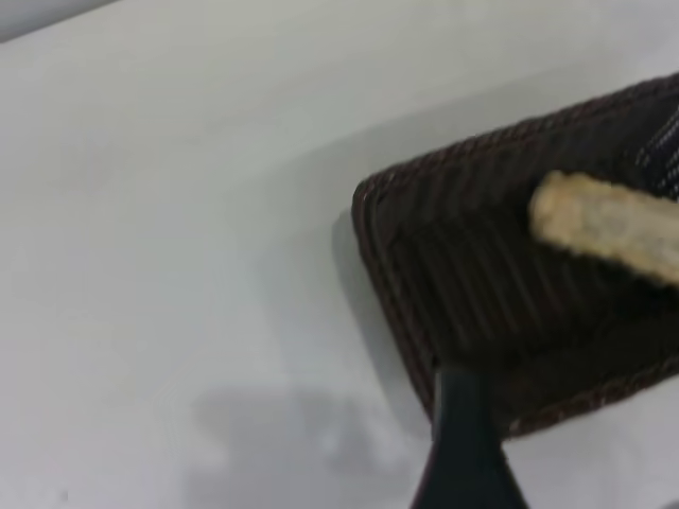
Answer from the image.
* **the bread camera distance:** 20 inches.
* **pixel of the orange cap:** Orange cap not found.
